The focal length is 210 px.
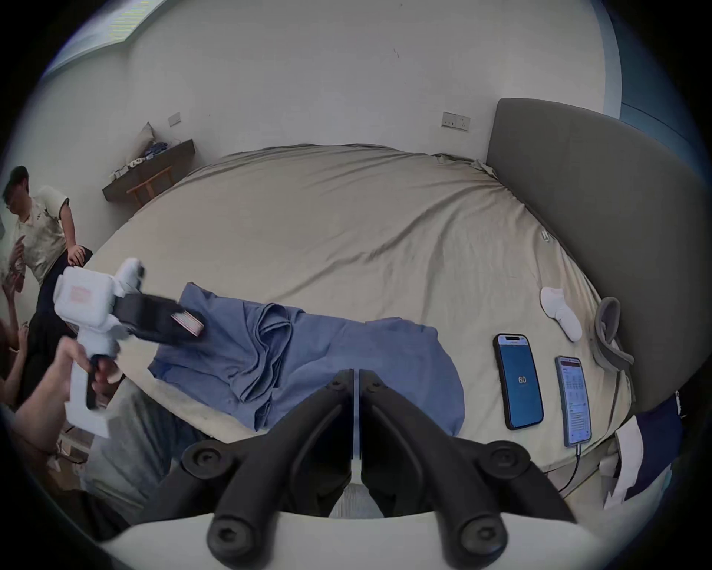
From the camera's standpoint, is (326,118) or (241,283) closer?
(241,283)

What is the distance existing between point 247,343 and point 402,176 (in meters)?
0.79

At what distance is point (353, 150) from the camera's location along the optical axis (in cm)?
106.0

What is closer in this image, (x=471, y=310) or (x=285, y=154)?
(x=471, y=310)

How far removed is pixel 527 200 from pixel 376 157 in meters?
0.75

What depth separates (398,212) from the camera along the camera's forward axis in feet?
1.74

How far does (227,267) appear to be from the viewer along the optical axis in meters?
0.39

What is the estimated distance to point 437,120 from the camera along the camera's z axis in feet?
3.19

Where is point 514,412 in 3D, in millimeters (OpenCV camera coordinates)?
(210, 167, 193)

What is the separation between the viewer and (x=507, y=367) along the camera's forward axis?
9.39 inches

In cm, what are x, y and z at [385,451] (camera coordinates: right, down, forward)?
(1.1, 6.1, 6.2)

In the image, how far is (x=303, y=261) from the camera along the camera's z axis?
39.5 centimetres

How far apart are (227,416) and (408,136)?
149.3 cm

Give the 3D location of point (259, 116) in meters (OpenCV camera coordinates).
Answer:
(-0.661, -1.161, 1.045)

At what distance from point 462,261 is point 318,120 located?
1.29 m

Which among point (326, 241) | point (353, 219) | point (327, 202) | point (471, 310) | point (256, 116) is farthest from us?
point (256, 116)

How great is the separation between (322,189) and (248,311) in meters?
0.52

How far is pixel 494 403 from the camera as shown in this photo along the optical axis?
8.46 inches

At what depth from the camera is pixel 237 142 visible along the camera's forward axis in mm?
1190

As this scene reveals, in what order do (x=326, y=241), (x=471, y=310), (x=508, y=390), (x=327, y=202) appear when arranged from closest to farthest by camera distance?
1. (x=508, y=390)
2. (x=471, y=310)
3. (x=326, y=241)
4. (x=327, y=202)

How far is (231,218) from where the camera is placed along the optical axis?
0.53m

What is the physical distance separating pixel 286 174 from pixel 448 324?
819 mm

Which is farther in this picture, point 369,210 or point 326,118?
point 326,118
